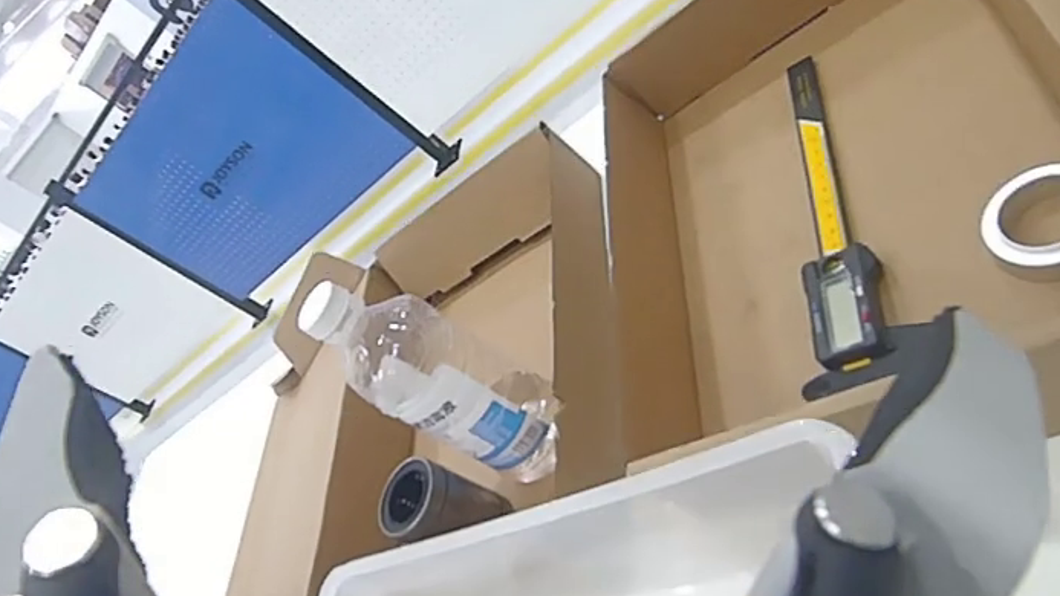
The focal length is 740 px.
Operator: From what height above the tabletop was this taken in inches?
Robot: 12.4 in
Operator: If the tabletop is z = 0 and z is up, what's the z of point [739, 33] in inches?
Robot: 0.9 in
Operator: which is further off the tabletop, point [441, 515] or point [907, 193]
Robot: point [441, 515]
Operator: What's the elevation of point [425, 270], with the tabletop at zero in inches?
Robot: 1.2 in
